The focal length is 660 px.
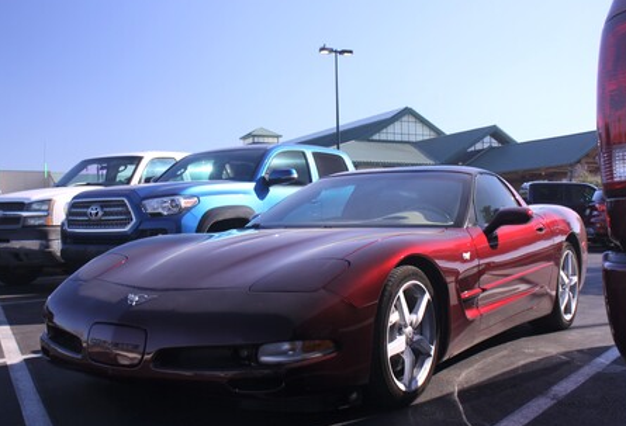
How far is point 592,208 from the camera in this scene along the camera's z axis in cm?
1347

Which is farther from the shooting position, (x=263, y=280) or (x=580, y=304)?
(x=580, y=304)

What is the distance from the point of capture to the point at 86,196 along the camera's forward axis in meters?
6.65

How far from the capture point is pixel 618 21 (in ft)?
6.96

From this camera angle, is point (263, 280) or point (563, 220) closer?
point (263, 280)

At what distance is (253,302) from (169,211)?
3490 millimetres

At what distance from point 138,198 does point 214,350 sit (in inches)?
150

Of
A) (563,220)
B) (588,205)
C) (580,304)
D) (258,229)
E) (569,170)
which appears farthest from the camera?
(569,170)

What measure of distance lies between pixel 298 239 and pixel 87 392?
1364mm

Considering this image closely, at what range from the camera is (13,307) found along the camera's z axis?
21.9 feet

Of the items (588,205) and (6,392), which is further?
(588,205)

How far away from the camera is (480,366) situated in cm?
401

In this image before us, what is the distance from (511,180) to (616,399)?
4083cm

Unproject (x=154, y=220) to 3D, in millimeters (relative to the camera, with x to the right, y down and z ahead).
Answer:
(-1470, 65, 6060)

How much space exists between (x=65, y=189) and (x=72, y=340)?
5.48 metres

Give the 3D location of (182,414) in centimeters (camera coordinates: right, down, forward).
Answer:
(-62, 95, 308)

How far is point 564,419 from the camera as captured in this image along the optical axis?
302 centimetres

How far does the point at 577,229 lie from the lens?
5.63 m

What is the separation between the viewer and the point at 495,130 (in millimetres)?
49452

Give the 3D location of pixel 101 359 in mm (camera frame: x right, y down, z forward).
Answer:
(-927, 643, 2874)

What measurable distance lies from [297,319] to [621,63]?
1495 millimetres

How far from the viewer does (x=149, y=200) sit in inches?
243

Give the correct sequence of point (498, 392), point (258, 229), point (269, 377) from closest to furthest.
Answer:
point (269, 377) → point (498, 392) → point (258, 229)
